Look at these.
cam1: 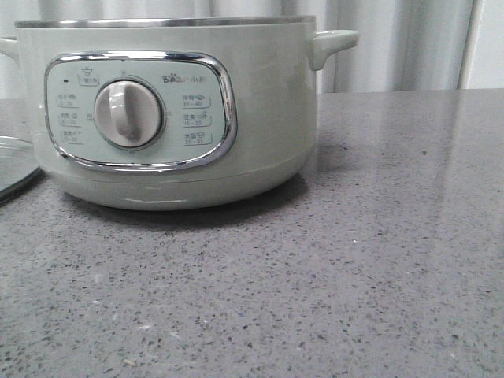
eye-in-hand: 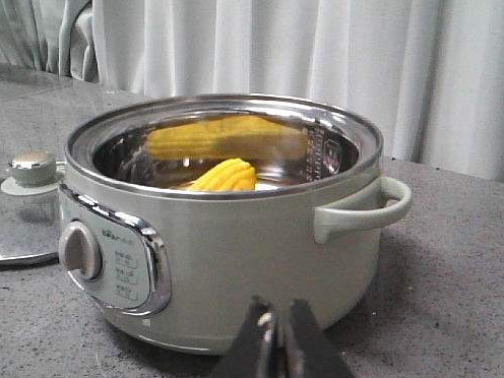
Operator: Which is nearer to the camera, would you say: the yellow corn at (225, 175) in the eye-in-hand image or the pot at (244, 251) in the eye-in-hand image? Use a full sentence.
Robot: Between the yellow corn at (225, 175) in the eye-in-hand image and the pot at (244, 251) in the eye-in-hand image, the one more in the foreground is the pot.
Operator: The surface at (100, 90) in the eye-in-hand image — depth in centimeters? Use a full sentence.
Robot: The depth at the surface at (100, 90) in the eye-in-hand image is 107cm.
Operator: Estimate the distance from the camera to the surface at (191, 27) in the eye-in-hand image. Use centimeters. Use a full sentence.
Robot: The surface at (191, 27) in the eye-in-hand image sits 91cm from the camera.
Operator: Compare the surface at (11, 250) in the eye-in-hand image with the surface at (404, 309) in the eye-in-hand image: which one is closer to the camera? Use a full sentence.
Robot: Looking at the surface at (11, 250) in the eye-in-hand image and the surface at (404, 309) in the eye-in-hand image, what sits nearer the lens is the surface at (404, 309) in the eye-in-hand image.
